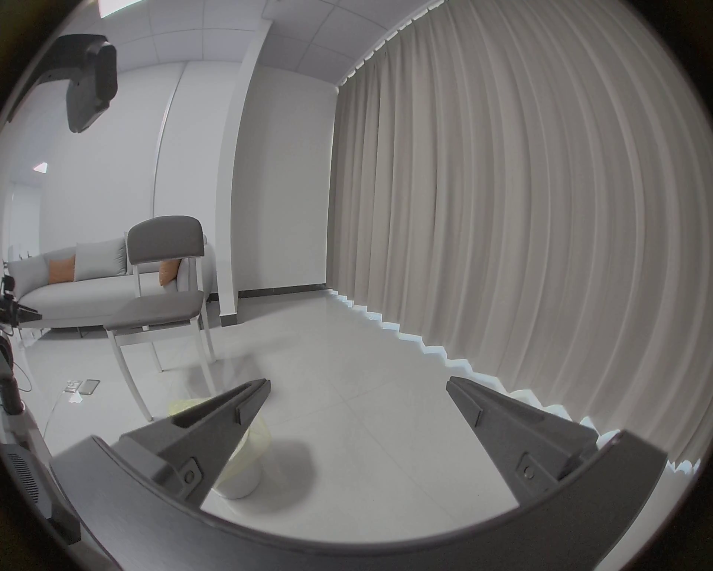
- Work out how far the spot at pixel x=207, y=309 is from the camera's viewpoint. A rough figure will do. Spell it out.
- One hundred sixty-two centimetres
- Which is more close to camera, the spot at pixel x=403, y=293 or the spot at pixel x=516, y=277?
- The spot at pixel x=516, y=277
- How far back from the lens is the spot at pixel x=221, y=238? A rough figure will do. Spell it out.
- One hundred twenty-two centimetres
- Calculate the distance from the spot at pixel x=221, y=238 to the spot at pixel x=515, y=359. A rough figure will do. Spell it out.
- One hundred ninety-seven centimetres
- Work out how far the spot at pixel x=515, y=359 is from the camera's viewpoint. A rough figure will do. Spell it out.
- Seventy-five centimetres
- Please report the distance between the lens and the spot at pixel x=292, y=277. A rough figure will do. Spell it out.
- Two hundred thirty-one centimetres
